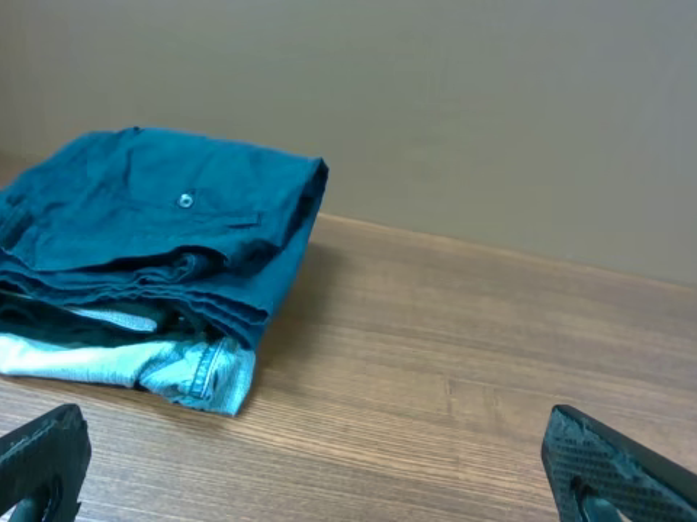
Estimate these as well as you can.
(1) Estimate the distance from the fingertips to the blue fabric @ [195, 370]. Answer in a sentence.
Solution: The gap between the jaw tips and the blue fabric @ [195, 370] is about 215 mm.
